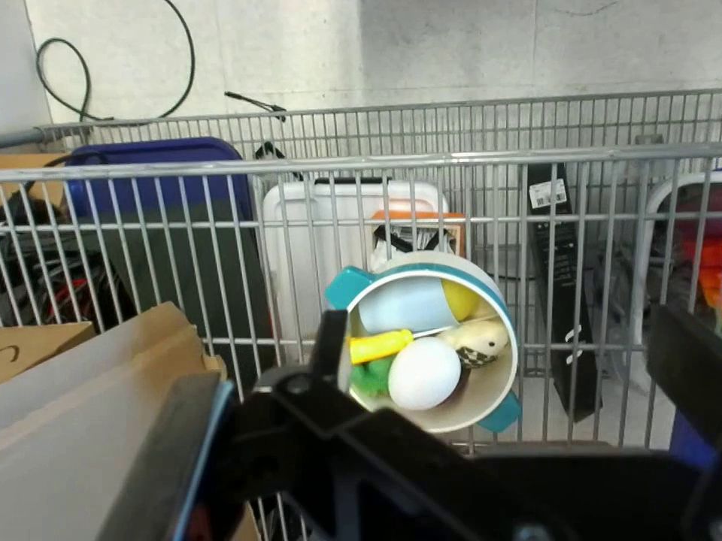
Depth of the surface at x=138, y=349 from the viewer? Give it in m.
0.44 meters.

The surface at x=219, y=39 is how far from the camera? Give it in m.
1.12 meters.

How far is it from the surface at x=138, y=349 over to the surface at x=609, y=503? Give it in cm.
42 centimeters.

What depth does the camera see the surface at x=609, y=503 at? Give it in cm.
8 centimeters.

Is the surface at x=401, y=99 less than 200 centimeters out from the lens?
Yes.

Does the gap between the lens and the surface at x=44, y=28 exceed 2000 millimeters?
No.

